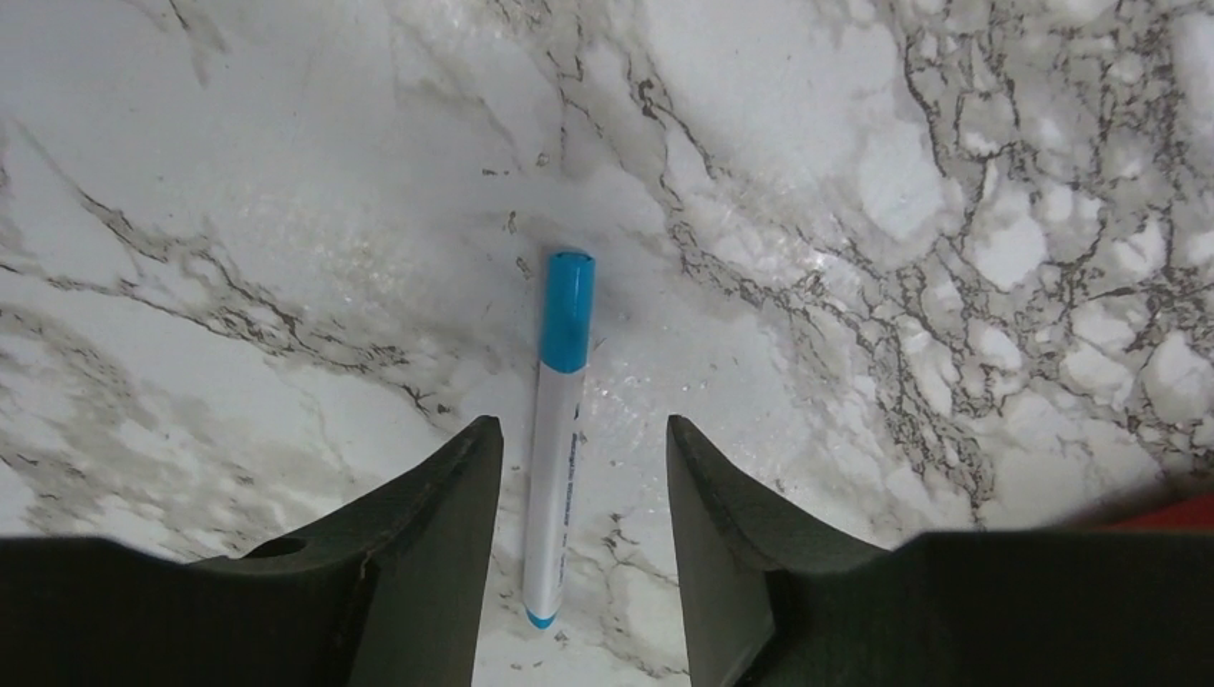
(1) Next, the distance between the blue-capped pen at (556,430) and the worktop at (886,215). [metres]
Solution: Close to 0.111 m.
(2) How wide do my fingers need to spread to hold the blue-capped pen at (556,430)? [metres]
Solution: 0.014 m
